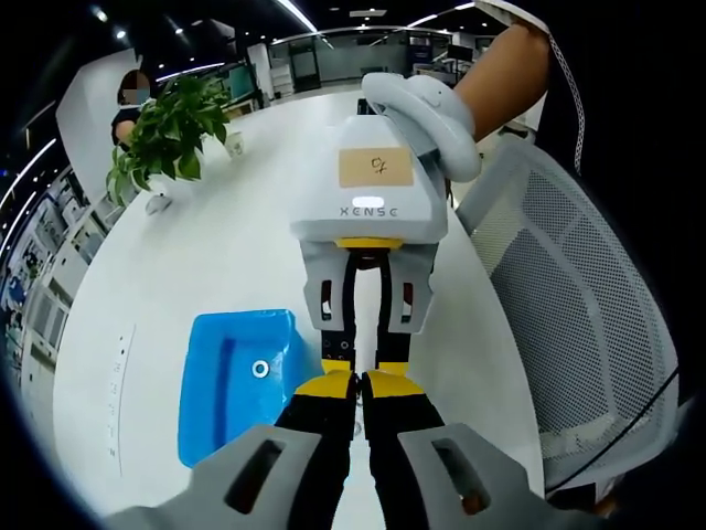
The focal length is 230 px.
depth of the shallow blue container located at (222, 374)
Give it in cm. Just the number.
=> 21.1
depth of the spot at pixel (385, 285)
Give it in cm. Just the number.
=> 15.0
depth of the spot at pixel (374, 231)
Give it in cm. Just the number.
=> 7.9
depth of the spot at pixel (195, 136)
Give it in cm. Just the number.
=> 39.0
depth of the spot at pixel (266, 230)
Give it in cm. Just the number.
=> 36.3
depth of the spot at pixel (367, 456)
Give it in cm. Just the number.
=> 15.7
